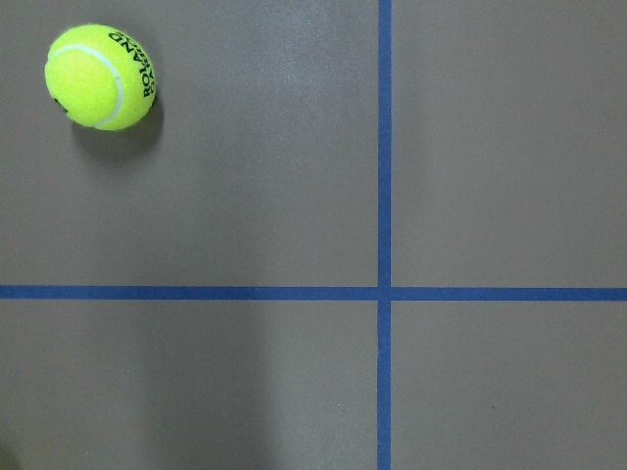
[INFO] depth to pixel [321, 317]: 33.9 cm
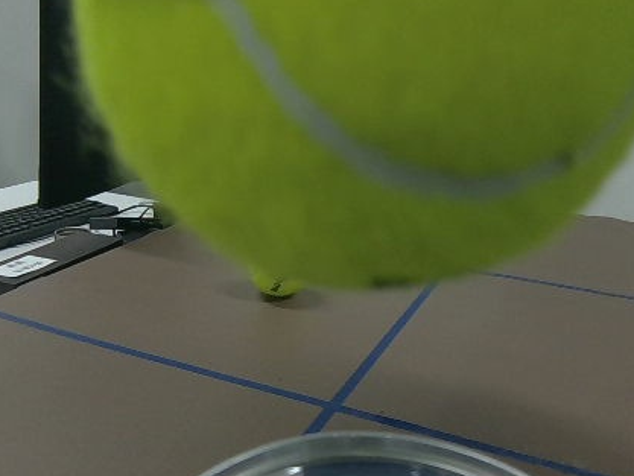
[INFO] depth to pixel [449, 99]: 6.3 cm
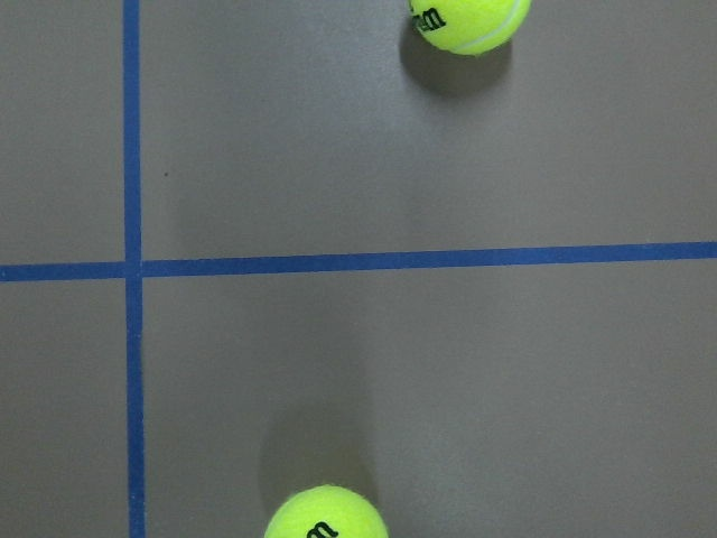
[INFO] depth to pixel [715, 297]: 31.1 cm
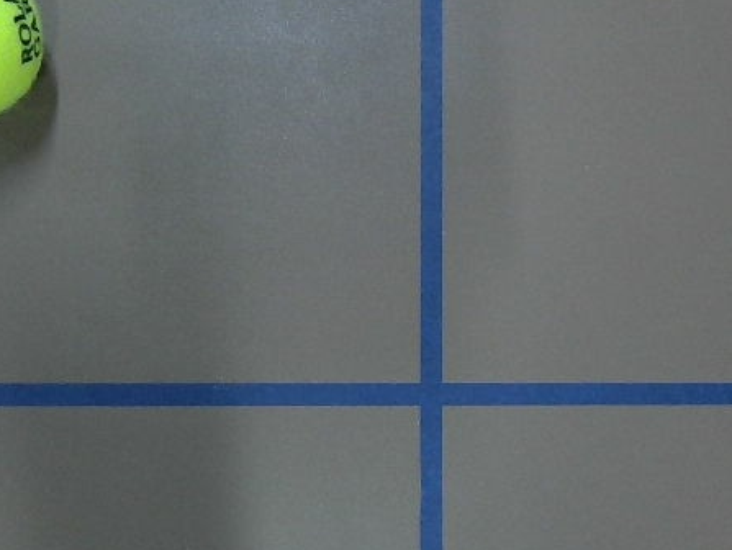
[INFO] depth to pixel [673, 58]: 36.1 cm
